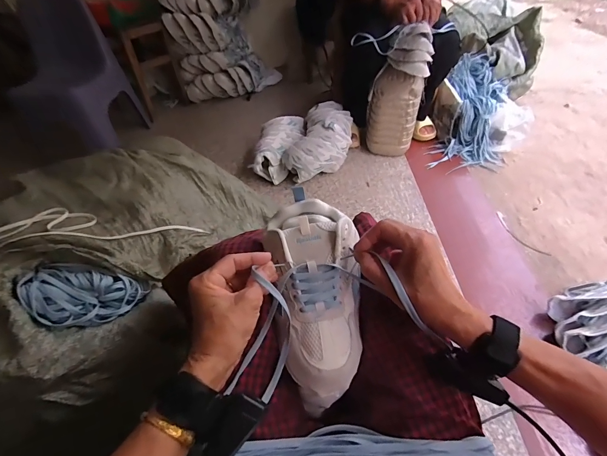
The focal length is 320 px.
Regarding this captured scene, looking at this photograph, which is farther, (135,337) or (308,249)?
(135,337)

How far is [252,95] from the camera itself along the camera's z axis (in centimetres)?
180.2

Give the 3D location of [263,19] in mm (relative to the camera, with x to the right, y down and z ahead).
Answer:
(-224, -1158, 1793)

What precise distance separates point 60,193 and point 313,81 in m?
1.397

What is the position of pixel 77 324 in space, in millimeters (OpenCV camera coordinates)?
(-342, 146, 488)

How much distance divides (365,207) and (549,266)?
569mm

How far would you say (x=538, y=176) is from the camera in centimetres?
126.5

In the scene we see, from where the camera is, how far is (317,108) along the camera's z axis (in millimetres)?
1345

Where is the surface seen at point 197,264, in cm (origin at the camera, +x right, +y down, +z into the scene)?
(-16.3, 5.7, 49.6)

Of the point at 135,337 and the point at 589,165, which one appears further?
the point at 589,165

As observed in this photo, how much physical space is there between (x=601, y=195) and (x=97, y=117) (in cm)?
193.7

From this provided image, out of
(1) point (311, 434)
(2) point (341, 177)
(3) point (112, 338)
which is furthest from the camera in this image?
(2) point (341, 177)

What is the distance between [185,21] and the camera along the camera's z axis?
1.451m

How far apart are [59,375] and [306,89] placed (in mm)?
1672

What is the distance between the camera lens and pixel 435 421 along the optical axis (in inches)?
13.29

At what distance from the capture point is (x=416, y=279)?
1.077 ft

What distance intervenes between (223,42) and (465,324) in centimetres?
163.4

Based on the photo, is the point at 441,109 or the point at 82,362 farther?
the point at 441,109

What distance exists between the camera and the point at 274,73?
1822 mm

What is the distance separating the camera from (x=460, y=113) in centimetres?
126.8

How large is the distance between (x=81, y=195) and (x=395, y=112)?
1009 mm

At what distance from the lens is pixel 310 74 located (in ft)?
5.818

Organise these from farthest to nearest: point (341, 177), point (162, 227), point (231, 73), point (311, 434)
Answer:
point (231, 73), point (341, 177), point (162, 227), point (311, 434)
